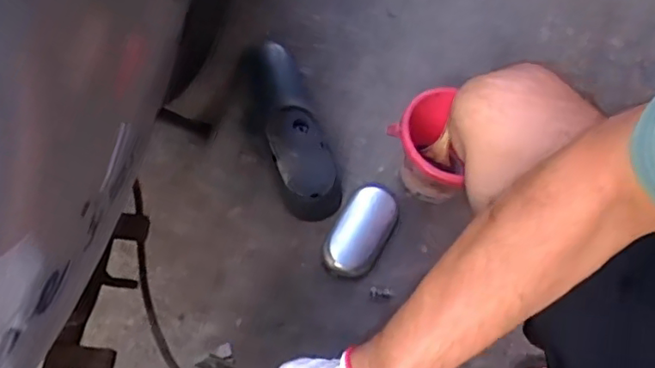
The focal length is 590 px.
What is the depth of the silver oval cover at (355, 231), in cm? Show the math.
Opposite edges: (386, 188), (336, 275)
Physical size ~ 14.6 cm
Apparent size = sqrt((386 - 336)**2 + (275 - 188)**2) = 100 px
Distance from the camera = focal length * physical size / apparent size = 590 * 14.6 / 100 = 86.1 cm
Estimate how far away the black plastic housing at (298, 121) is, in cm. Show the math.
Opposite edges: (263, 42), (323, 219)
Physical size ~ 29.3 cm
Apparent size = sqrt((323 - 263)**2 + (219 - 42)**2) = 187 px
Distance from the camera = focal length * physical size / apparent size = 590 * 29.3 / 187 = 92.4 cm
